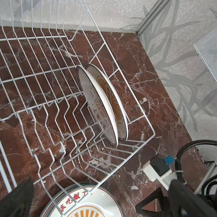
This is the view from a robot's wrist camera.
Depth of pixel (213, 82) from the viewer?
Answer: Looks like 0.631 m.
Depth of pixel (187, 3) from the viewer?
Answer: Looks like 0.628 m.
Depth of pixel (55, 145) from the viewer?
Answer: Looks like 0.351 m.
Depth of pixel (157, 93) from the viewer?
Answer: Looks like 0.664 m.
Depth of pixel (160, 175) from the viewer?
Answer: Looks like 0.286 m.
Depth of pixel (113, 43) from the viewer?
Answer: Looks like 0.627 m.
